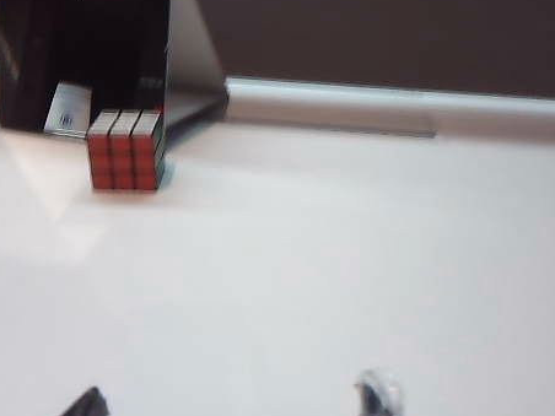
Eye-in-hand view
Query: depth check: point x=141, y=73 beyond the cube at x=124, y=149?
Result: Yes
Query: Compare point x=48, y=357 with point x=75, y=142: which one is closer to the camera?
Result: The closer one is point x=48, y=357.
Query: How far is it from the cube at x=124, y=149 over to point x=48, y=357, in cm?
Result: Somewhere around 21.3 cm.
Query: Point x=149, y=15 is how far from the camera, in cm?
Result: Roughly 56.8 cm from the viewpoint.
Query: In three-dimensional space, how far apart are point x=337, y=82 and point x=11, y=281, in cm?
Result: Just about 52.8 cm.
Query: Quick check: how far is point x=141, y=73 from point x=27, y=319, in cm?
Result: It comes to 31.2 cm.
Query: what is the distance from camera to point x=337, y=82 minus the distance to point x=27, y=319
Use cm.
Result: My estimate is 42.7 cm.
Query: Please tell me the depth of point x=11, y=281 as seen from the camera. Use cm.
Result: Roughly 39.2 cm.
